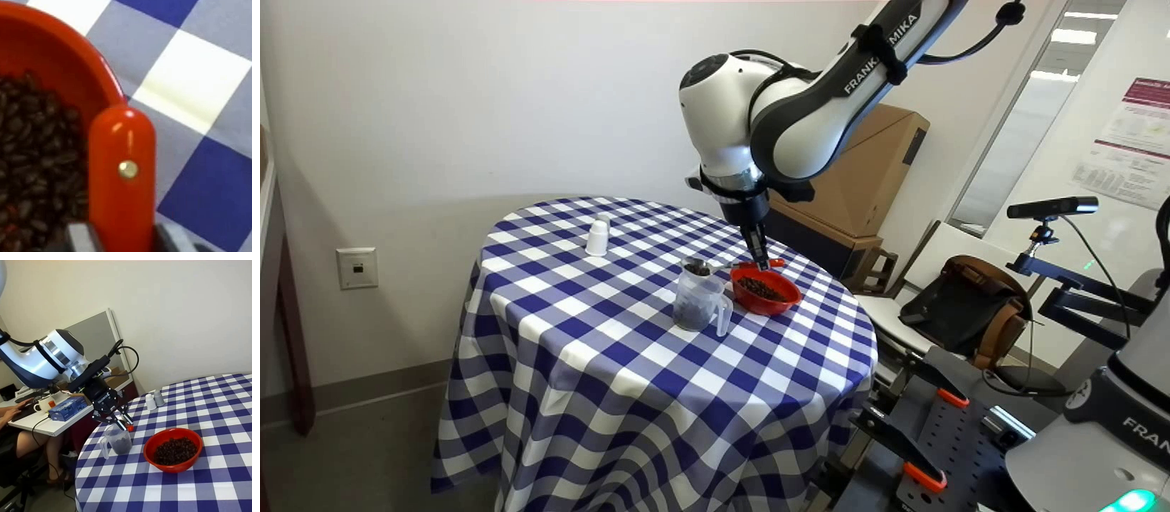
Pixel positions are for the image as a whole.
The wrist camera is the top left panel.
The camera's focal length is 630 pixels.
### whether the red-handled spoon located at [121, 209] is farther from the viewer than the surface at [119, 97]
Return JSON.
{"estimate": false}

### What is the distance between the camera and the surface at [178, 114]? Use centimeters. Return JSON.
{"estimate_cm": 32.0}

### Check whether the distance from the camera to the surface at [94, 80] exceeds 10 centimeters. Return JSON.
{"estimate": true}

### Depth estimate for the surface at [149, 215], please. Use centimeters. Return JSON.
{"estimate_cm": 16.7}

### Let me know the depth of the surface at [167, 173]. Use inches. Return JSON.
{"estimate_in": 12.2}

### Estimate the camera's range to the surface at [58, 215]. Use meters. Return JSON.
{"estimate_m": 0.290}

